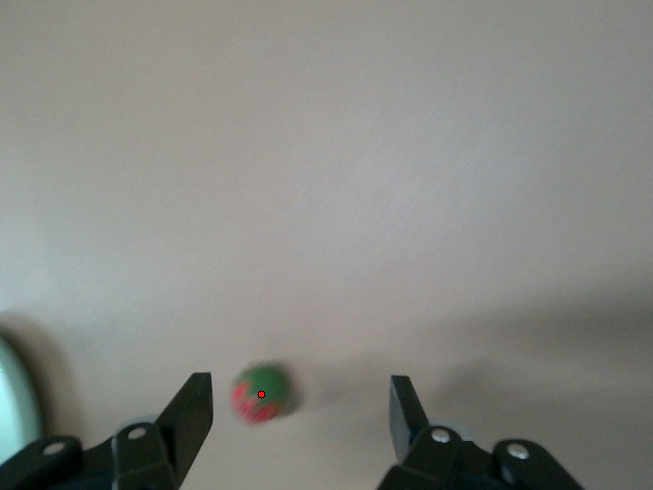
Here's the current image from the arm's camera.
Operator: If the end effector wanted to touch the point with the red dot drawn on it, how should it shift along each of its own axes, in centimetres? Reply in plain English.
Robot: 2.7 cm to the left, 3.2 cm down and 5.8 cm forward to get there.
